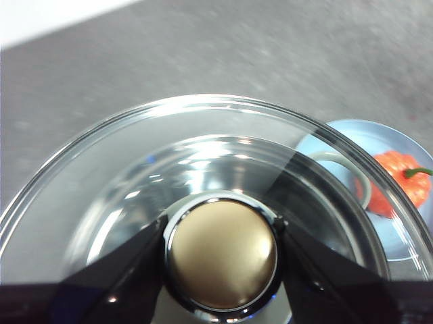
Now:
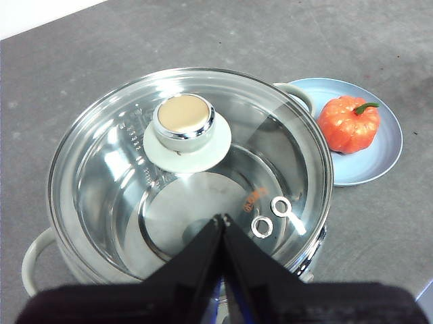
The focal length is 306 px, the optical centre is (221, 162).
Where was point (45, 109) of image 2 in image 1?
[60, 133]
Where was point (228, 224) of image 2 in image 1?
on the gripper
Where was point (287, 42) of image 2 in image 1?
[325, 68]
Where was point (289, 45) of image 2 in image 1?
[327, 72]
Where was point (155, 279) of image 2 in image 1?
on the gripper
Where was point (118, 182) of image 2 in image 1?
hidden
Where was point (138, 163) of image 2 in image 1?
hidden
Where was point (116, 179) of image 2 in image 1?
hidden
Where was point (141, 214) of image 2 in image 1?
hidden
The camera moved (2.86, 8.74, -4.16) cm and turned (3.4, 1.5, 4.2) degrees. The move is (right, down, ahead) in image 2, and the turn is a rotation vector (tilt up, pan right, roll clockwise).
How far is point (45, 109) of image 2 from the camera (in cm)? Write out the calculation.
In image 1: (60, 133)
Lens distortion: small
Corrected for the turn = (60, 133) rotated by (-3.4, -1.5, -4.2) degrees = (49, 163)
Disparity in y = 163 - 109 = 54 px
Pixels from centre = 163 - 162 = 1 px
Depth = (focal length * move down - pixels from centre * move ahead) / disparity = (306 * 8.74 - 1 * (-4.16)) / 54 = (2674.44 - (-4.16)) / 54 = 2678.6 / 54 = 49.6 cm
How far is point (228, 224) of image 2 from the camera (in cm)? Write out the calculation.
In image 1: it moves with the camera, so can't triangulate
Estimated depth: about 11.8 cm
